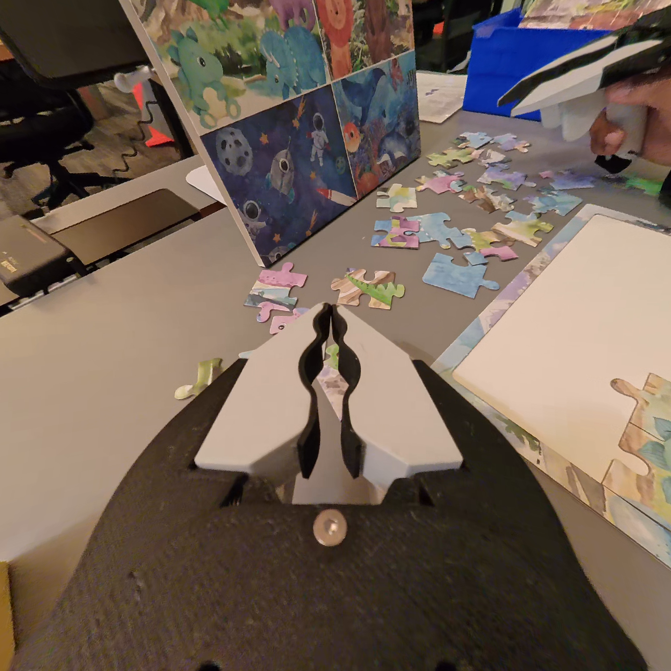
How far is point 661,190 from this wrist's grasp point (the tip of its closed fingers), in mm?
409

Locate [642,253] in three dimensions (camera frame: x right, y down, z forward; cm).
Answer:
(27.9, -7.5, 25.6)

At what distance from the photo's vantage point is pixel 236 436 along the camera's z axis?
7.0 centimetres

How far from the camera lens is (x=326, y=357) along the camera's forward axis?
0.209 metres

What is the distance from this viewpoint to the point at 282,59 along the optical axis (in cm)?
22.8

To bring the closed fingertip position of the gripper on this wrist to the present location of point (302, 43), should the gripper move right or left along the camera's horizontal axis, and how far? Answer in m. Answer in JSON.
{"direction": "left", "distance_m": 0.027}

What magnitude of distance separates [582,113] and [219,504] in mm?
410

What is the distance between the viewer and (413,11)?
5.760 feet

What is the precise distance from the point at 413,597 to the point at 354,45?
39.5 cm

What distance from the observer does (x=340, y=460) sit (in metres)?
0.167

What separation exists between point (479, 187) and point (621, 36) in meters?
0.153

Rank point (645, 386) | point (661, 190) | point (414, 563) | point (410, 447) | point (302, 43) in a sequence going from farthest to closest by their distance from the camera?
point (661, 190)
point (302, 43)
point (645, 386)
point (410, 447)
point (414, 563)

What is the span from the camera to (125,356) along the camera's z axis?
221 millimetres

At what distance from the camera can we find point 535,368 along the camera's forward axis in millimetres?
194

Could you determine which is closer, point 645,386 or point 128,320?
point 645,386

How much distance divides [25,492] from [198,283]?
183 millimetres

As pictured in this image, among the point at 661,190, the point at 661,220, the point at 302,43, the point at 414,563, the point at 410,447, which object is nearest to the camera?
the point at 414,563

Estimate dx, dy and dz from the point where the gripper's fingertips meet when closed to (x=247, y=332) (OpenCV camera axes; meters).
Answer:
(-0.072, 0.012, 0.076)

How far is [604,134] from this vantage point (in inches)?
11.32

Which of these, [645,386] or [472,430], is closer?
[472,430]

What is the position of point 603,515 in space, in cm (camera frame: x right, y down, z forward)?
(13.6, 9.1, 14.3)

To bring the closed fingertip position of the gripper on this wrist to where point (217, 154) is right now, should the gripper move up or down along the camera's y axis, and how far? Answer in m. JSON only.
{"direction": "up", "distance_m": 0.122}

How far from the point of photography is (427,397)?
0.268 feet

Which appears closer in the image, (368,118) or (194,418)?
(194,418)

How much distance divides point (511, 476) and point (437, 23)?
301.2cm

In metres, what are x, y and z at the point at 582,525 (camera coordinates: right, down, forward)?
(0.124, 0.095, 0.141)
